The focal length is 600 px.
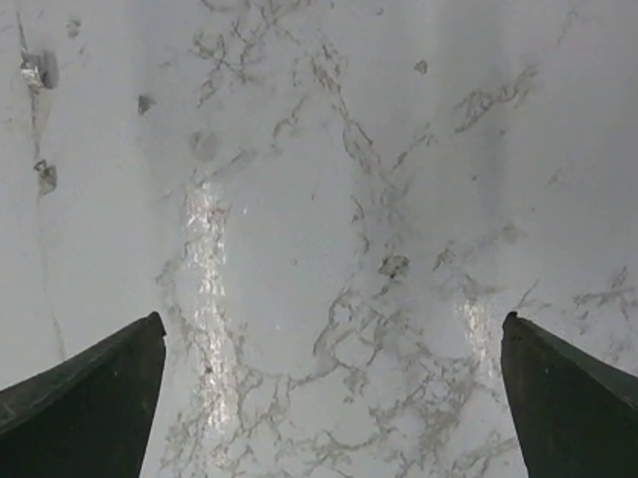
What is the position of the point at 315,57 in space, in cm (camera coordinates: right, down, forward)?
(-0.1, -7.5, 24.7)

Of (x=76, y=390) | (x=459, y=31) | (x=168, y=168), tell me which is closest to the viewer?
(x=76, y=390)

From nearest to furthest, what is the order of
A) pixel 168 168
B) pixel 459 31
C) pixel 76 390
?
1. pixel 76 390
2. pixel 459 31
3. pixel 168 168

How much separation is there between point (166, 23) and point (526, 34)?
148 mm

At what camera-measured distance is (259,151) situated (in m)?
0.255

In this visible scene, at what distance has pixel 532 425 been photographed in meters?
0.124

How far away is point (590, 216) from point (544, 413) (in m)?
0.145

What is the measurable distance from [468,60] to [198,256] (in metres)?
0.141

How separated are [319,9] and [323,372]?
0.154 meters

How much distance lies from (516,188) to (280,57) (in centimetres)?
11.1

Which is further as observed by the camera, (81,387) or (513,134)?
(513,134)

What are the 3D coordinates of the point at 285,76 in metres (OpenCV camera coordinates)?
(-0.014, -0.067, 0.250)

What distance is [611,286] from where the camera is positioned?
0.241 m

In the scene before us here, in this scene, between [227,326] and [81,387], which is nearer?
[81,387]

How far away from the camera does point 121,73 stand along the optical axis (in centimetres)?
26.0

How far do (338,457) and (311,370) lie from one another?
0.043 meters

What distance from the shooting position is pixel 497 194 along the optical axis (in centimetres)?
24.3

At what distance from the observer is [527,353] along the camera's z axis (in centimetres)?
12.7

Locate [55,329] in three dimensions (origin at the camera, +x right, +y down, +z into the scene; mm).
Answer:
(-123, 42, 281)

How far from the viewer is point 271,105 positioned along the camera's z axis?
252 millimetres

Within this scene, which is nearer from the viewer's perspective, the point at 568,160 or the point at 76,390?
the point at 76,390

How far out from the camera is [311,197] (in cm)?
25.5

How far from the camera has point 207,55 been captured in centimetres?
25.3
